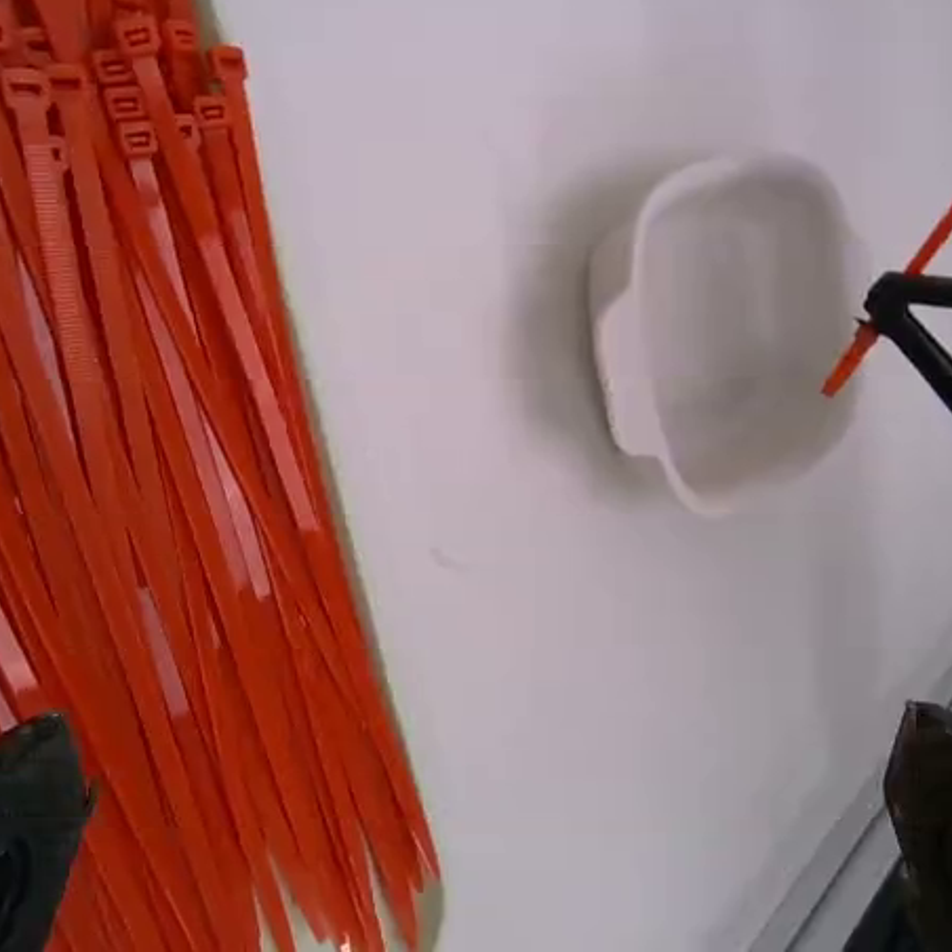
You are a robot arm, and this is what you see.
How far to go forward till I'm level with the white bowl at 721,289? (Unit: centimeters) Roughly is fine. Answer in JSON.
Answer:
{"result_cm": 34}
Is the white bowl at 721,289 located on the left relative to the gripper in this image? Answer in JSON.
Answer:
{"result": false}
